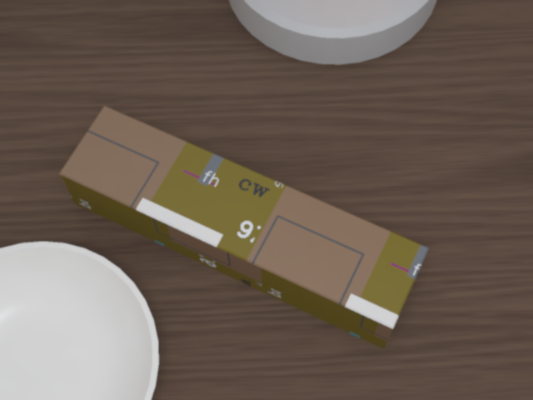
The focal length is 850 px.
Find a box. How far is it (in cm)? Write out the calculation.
Location: (244, 225)
Edge pixels: (74, 150), (405, 298)
Apparent size = sqrt((405 - 74)^2 + (298 - 150)^2) = 363 px
Real size: about 19.0 cm
Depth = focal length * real size / apparent size = 850 * 19.0 / 363 = 44.5 cm
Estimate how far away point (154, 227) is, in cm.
44.9
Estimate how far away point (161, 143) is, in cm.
45.4
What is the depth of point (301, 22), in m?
0.492
